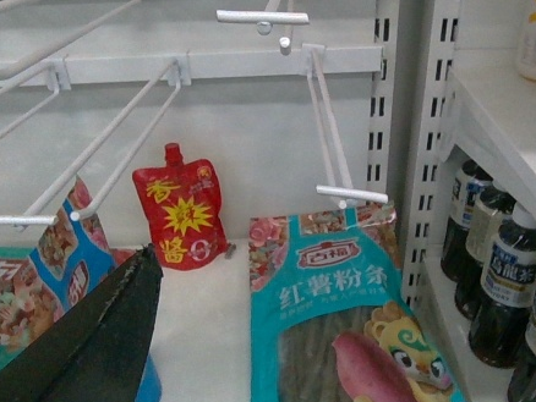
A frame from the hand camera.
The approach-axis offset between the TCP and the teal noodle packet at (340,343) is 24.1 centimetres.
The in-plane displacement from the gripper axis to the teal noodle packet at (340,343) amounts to 1.9 centimetres to the right and 32.5 centimetres down.
